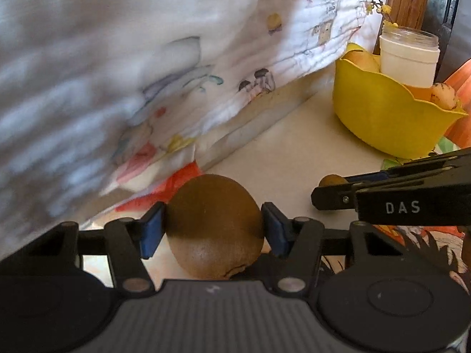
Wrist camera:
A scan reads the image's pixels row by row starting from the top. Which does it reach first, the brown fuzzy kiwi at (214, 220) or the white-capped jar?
the white-capped jar
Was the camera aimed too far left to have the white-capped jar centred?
yes
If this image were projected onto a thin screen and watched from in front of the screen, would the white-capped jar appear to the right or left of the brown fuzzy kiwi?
right
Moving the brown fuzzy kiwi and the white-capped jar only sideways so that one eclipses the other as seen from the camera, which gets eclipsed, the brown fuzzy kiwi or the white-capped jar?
the white-capped jar
